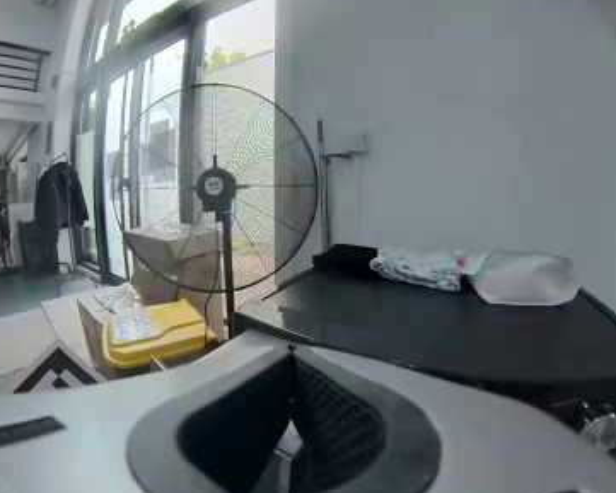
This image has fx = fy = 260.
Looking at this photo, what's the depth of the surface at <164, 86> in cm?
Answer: 183.3 centimeters
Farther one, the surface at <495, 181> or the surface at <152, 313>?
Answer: The surface at <152, 313>
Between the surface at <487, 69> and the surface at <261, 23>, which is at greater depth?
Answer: The surface at <261, 23>
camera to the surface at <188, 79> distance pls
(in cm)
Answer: 166.1 centimeters
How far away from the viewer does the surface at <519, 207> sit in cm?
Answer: 77.5 centimeters
